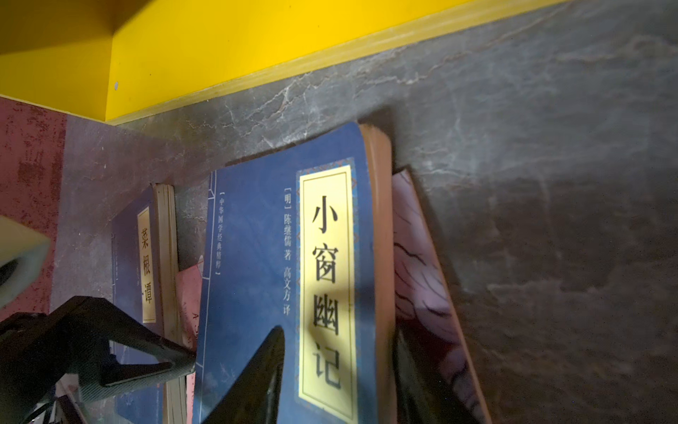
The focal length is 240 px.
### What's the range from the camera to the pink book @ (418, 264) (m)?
0.09m

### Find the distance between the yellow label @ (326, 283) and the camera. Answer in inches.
4in

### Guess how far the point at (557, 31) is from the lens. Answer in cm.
8cm

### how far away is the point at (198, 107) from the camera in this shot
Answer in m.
0.20m

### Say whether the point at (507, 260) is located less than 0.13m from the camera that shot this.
yes

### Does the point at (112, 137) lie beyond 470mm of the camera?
no

